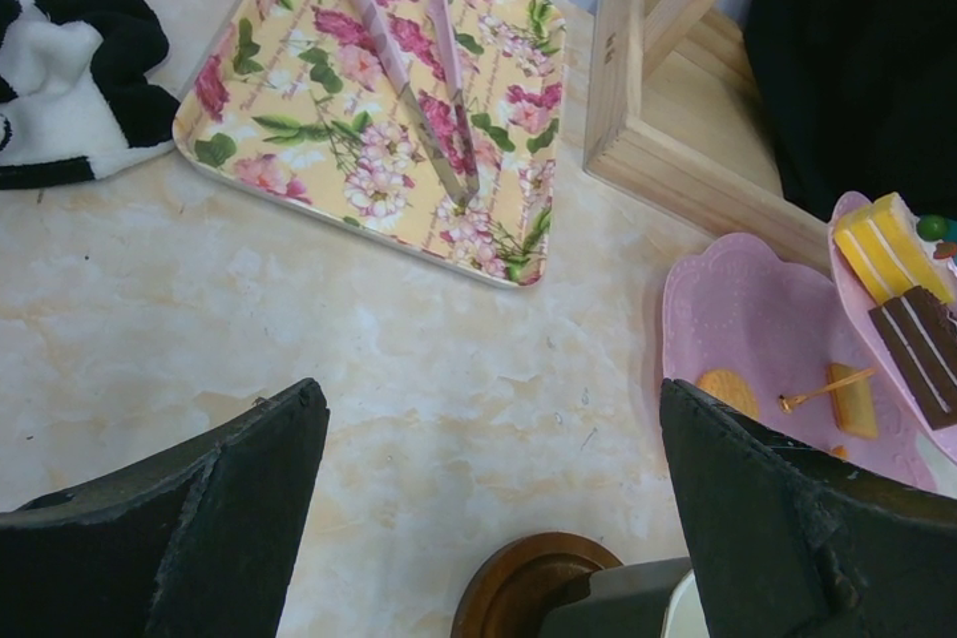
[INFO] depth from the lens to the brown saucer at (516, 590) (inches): 10.5
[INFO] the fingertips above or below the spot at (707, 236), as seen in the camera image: below
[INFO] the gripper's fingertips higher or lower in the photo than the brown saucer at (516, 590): higher
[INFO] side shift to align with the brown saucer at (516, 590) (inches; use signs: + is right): +0.5
